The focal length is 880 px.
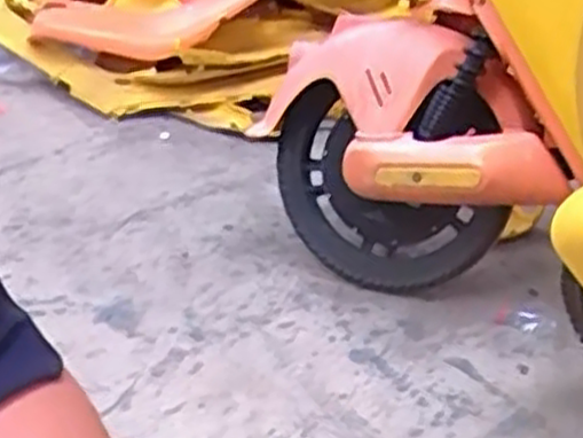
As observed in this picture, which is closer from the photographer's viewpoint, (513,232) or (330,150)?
(330,150)

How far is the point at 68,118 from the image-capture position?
210.4 cm

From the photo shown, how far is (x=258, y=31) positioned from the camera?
2.184 meters

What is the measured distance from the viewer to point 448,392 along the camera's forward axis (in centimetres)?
118.3

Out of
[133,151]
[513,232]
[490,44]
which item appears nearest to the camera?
[490,44]

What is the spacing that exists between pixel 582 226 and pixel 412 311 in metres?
0.495

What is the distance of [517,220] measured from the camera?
155.6cm

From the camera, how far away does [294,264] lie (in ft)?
4.876

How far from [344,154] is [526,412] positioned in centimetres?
45.9

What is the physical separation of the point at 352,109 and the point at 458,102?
154 mm

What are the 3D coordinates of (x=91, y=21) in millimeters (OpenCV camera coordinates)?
(-510, -505, 2340)

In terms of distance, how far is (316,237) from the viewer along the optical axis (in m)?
1.437

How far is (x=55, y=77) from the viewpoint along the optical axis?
219.3cm

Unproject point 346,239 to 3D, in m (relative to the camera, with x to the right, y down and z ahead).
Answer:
(0.091, 0.033, 1.434)

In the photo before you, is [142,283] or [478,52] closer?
[478,52]

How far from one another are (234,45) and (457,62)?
101.1cm

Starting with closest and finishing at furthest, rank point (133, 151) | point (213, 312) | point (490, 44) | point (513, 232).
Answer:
point (490, 44)
point (213, 312)
point (513, 232)
point (133, 151)

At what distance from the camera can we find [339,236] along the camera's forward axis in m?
1.445

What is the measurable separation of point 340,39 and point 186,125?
793 millimetres

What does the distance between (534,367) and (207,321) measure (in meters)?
0.488

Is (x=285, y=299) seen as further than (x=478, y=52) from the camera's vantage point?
Yes

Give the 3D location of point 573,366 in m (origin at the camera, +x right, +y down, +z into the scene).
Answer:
(0.418, 0.218, 1.259)

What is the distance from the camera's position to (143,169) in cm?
185.4
